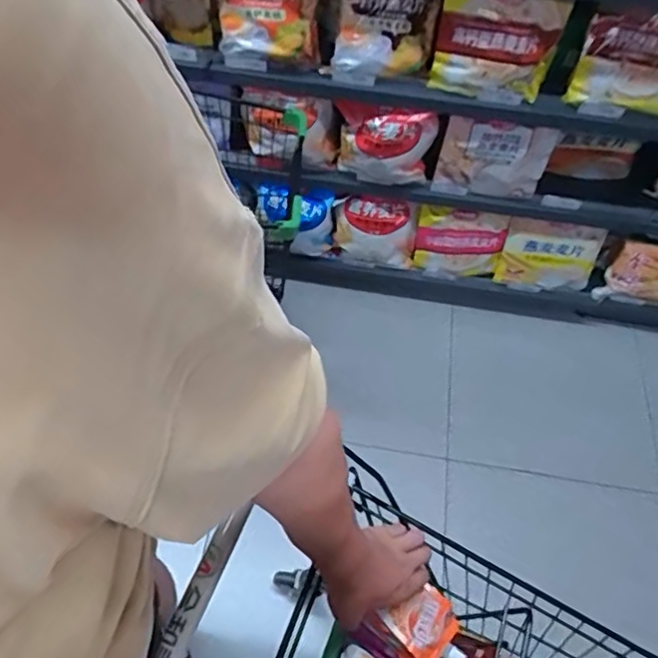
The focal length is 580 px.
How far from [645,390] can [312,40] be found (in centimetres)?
142.1

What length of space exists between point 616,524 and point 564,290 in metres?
0.71

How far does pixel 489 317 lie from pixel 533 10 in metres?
1.00

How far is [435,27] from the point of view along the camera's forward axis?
134.5 centimetres

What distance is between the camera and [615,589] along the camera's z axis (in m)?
1.56

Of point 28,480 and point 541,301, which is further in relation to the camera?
point 541,301

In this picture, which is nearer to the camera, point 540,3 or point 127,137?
point 127,137

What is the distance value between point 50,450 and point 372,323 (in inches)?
72.50

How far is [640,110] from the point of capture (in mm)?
1411

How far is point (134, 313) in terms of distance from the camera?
240 millimetres

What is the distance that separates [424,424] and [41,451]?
1838 millimetres

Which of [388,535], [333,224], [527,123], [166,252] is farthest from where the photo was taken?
[333,224]

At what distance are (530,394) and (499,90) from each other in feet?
3.19

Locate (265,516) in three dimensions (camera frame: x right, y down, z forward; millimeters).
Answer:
(-162, 480, 1505)

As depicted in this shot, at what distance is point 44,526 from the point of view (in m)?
0.26

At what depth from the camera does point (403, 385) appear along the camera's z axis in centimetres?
206.6

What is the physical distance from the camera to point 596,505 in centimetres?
167.4

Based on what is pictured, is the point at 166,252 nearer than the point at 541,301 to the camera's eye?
Yes

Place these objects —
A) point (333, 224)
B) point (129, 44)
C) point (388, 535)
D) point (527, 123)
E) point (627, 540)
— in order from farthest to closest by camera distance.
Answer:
point (333, 224)
point (627, 540)
point (527, 123)
point (388, 535)
point (129, 44)

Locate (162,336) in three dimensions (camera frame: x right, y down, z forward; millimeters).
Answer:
(-74, 3, 257)

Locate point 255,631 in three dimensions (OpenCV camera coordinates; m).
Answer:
(-0.173, 0.710, 1.388)

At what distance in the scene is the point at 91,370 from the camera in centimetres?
24.2

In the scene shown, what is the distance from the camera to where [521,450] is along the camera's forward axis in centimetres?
182.7
